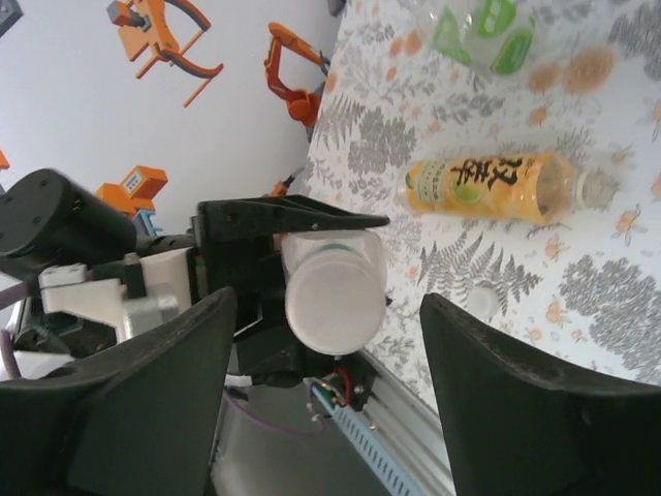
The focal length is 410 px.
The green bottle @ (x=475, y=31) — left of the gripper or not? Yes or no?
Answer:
no
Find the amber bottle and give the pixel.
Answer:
(x=485, y=188)
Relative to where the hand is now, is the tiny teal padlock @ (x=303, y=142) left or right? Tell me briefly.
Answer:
I can't find the tiny teal padlock in this picture.
